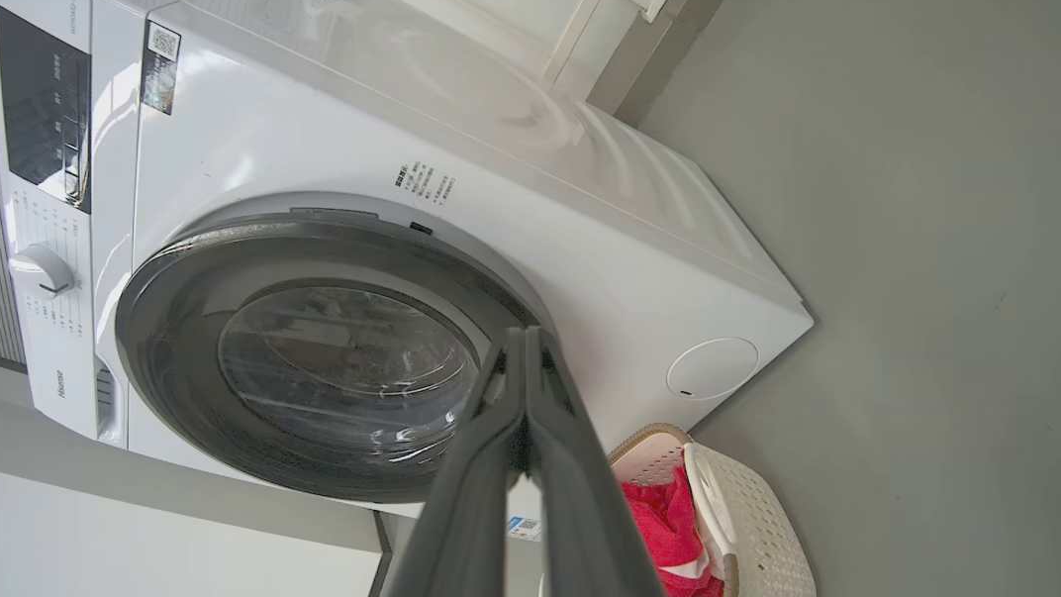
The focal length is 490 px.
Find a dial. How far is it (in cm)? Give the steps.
Location: (46, 269)
Endpoints: (28, 247), (53, 297)
Size in the image = √((53 - 28)² + (297 - 247)²) = 56 px
True size ≈ 5.3 cm
Distance = focal length · true size / size in the image = 490 · 5.3 / 56 = 46.4 cm
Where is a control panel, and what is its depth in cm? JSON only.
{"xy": [40, 117], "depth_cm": 38.1}
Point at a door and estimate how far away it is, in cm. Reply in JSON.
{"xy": [173, 344], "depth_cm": 47.4}
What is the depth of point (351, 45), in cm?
47.5
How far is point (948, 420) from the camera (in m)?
0.42
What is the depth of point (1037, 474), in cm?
35.0
